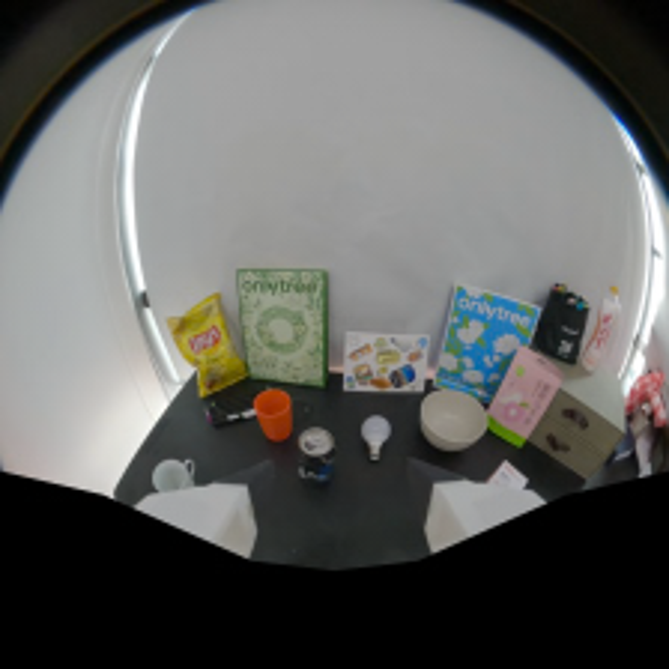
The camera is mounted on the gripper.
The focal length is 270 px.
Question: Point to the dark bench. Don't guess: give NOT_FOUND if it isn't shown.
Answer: x=359, y=509

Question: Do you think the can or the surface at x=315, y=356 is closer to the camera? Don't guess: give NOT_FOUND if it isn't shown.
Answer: The can, it seems.

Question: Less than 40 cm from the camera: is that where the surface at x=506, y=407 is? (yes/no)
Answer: no

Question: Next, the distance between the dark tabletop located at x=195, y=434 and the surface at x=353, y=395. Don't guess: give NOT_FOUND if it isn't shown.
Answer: Approximately 39.3 cm.

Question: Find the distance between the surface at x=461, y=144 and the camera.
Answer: About 36.3 cm from the camera.

